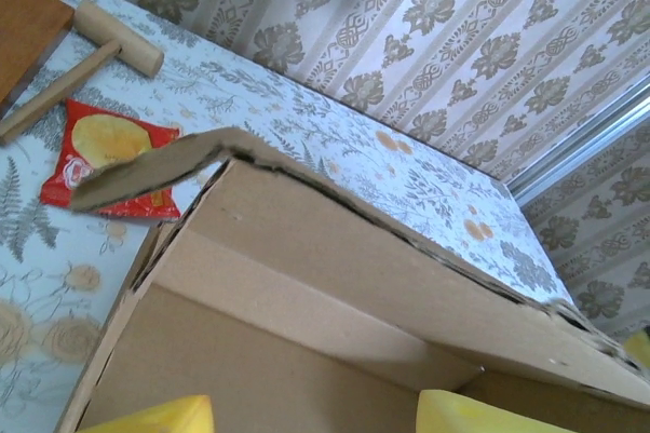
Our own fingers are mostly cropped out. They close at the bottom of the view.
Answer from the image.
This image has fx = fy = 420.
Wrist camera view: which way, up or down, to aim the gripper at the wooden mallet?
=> up
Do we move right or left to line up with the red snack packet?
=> left
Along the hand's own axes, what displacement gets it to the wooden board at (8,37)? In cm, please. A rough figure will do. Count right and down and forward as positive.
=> (-22, -8, +27)
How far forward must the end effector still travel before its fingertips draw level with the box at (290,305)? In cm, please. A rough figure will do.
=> 17
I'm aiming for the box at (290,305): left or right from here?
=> left
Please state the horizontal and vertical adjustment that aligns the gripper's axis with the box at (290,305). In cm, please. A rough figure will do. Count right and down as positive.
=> (-1, +8)
